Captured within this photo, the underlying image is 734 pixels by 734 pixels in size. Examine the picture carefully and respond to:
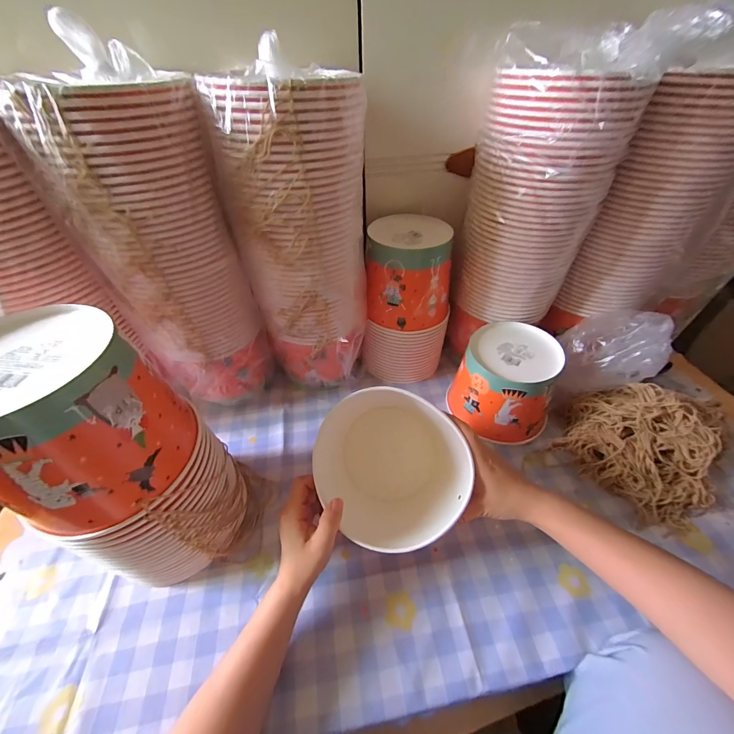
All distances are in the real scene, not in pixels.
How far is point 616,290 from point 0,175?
77.6 cm

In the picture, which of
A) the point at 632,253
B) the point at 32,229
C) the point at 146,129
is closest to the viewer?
the point at 146,129

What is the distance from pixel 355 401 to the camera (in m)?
0.471

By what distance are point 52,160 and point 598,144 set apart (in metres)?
0.527

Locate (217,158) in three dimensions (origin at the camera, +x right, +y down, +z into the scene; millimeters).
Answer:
(-156, -217, 326)

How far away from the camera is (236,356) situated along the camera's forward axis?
49.0 cm

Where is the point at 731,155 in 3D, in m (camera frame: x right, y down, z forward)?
(0.416, -0.241, 0.356)

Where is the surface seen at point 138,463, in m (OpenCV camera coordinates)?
(-0.191, 0.081, 0.262)

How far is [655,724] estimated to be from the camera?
0.827 ft

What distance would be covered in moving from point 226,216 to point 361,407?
0.307 meters

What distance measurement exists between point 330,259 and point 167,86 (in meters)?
0.214

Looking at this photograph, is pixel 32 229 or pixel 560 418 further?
pixel 560 418

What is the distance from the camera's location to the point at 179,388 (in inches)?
20.90

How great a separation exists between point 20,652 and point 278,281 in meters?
0.501

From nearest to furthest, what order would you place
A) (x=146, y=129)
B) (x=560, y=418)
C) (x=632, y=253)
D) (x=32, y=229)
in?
(x=146, y=129) → (x=32, y=229) → (x=632, y=253) → (x=560, y=418)

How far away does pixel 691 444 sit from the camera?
1.424ft

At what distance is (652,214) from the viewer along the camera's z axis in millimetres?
413

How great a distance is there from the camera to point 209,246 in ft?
1.268

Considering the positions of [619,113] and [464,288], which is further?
[464,288]

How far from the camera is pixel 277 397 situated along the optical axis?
58.5 cm

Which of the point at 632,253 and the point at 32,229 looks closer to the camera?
the point at 32,229

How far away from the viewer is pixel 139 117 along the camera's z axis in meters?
0.284

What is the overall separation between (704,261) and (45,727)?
1.031m
